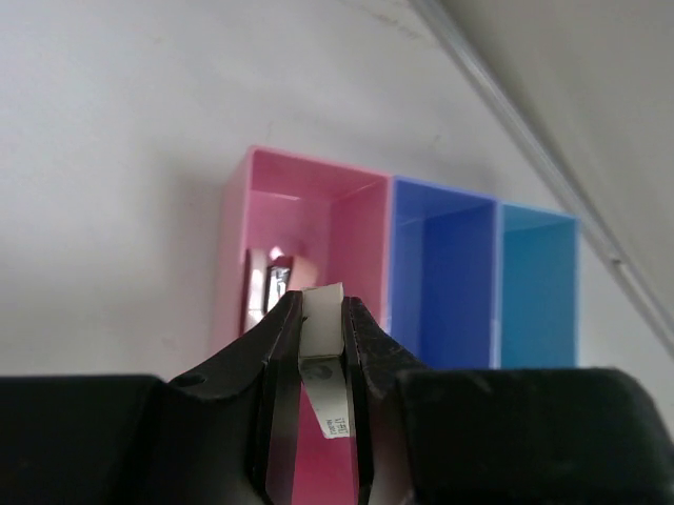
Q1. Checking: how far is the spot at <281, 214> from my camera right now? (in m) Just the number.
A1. 0.253

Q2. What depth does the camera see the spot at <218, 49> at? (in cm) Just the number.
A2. 25.1

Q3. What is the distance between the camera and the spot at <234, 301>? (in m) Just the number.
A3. 0.195

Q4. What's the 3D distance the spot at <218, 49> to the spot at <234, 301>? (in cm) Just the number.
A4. 16.1

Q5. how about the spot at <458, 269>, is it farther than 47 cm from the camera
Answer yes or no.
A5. no

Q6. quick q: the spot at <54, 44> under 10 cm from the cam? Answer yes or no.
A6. no

